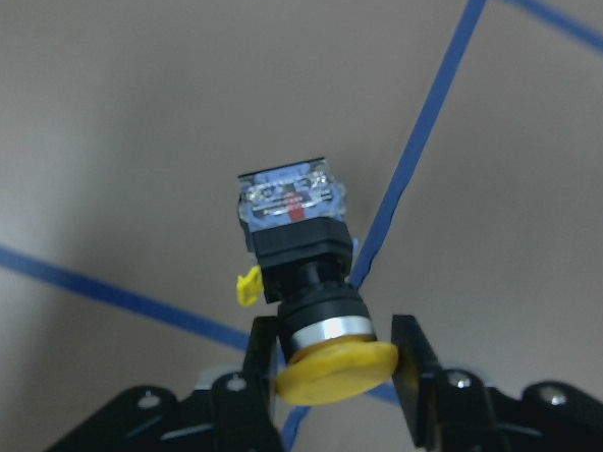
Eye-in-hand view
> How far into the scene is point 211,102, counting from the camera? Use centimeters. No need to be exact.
26 cm.
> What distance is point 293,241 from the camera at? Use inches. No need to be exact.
The camera is 6 in from point 293,241.
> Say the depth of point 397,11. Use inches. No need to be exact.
Roughly 11 in from the viewpoint.
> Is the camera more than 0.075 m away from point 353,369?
Yes.
